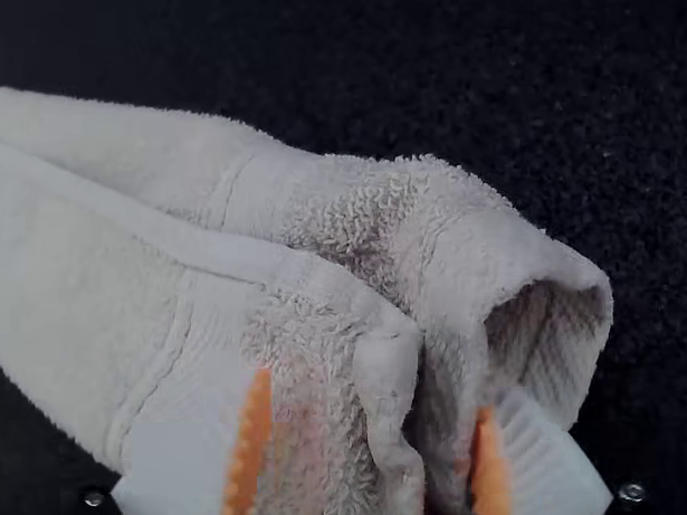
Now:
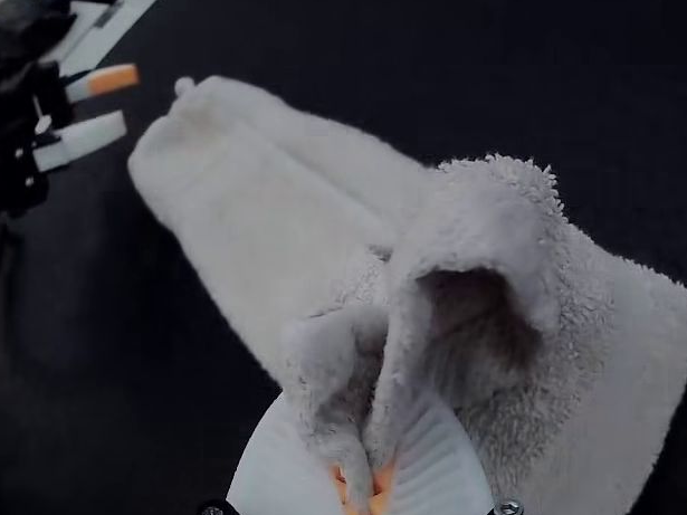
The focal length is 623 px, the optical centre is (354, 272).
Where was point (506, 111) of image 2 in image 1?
[86, 23]
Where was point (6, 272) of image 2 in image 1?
out of view
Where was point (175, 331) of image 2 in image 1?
out of view
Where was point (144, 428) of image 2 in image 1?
out of view
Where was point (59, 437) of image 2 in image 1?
out of view
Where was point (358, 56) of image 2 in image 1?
[15, 39]
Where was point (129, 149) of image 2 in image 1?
out of view
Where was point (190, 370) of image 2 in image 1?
out of view
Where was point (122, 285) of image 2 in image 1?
out of view
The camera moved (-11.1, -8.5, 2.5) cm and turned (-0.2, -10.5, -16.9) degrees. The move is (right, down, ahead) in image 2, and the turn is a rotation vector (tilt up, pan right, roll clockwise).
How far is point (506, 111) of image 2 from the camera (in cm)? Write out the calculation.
In image 1: (86, 23)
Lens distortion: too large to triangulate
Estimated depth ≈ 25.5 cm
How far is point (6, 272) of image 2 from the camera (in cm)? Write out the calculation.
In image 1: out of view, so can't triangulate
Estimated depth ≈ 44.7 cm
